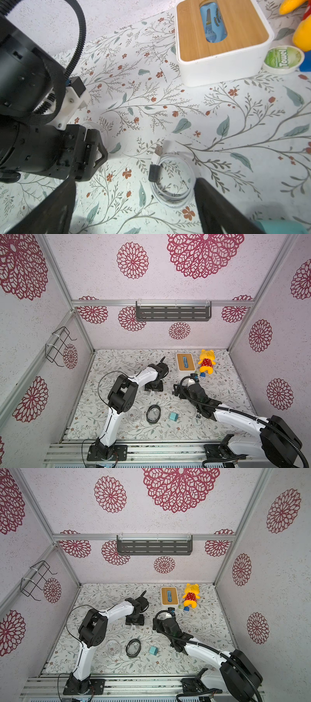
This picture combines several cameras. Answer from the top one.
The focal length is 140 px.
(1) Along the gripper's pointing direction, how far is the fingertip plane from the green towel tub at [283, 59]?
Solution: Approx. 15.6 centimeters.
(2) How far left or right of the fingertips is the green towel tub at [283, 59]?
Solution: Right by 22.2 centimeters.
